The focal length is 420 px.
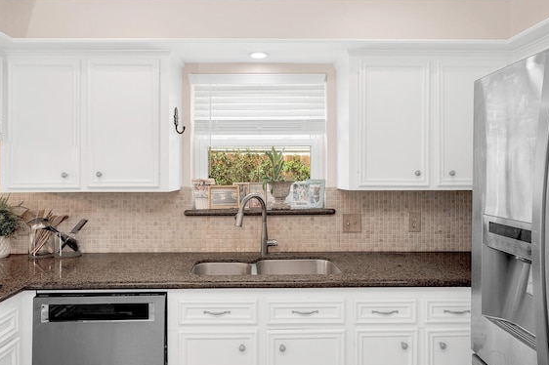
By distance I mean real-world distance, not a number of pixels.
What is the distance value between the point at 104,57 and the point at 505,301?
7.12 ft

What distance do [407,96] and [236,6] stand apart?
107 cm

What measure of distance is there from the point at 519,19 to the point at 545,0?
0.68 feet

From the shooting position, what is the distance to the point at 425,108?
2.34m

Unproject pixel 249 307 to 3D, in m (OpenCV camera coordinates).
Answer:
(-0.12, 0.59, 2.01)

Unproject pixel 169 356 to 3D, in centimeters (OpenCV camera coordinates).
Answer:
(-49, 82, 199)

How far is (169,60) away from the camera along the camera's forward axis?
7.58 feet

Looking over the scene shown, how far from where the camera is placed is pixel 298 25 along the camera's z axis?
2.31 m

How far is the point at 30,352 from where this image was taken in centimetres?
192

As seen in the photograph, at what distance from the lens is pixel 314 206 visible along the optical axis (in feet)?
8.84

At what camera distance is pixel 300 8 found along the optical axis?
2311 millimetres

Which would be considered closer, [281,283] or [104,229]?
[281,283]

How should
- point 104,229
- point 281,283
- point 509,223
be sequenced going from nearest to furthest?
1. point 509,223
2. point 281,283
3. point 104,229

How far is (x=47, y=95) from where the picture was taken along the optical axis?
226 cm

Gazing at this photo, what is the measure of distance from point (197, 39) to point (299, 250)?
1.39 m

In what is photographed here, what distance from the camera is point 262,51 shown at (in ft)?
7.89

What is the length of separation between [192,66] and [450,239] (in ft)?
6.48

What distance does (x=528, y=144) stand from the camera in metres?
1.21

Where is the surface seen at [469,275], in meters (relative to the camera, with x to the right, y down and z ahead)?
(0.96, 0.46, 2.11)

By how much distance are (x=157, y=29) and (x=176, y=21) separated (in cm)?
11

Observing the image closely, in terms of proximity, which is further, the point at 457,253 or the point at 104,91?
the point at 457,253

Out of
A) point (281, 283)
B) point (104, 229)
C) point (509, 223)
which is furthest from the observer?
point (104, 229)
